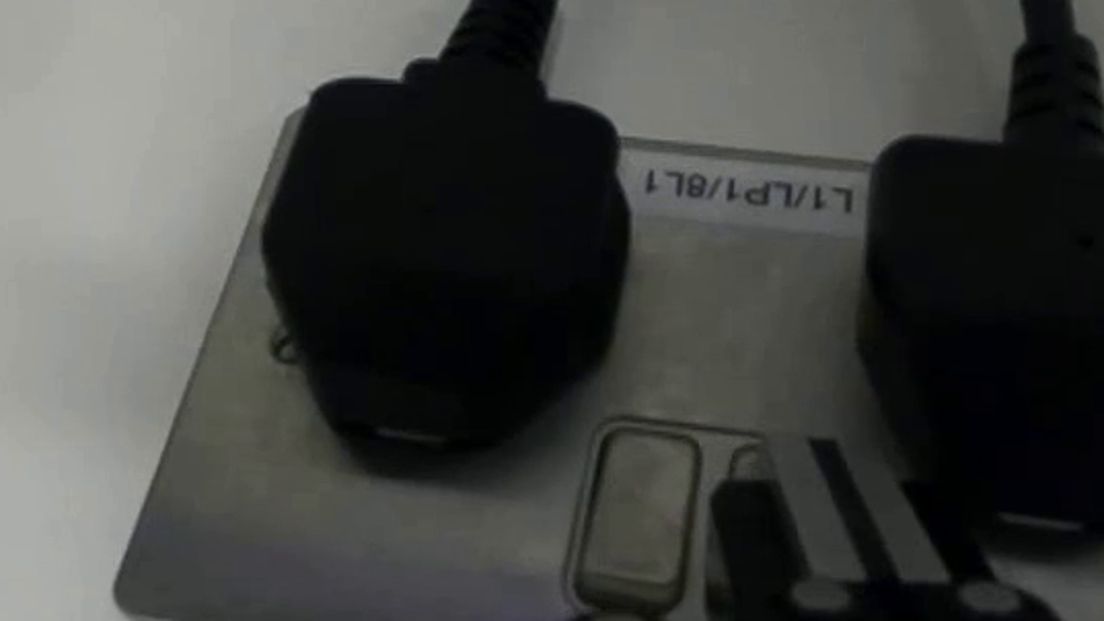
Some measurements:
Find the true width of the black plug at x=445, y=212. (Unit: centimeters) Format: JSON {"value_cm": 4.9}
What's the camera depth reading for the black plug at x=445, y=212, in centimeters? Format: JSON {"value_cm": 18.1}
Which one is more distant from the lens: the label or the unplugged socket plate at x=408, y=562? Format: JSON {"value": "label"}
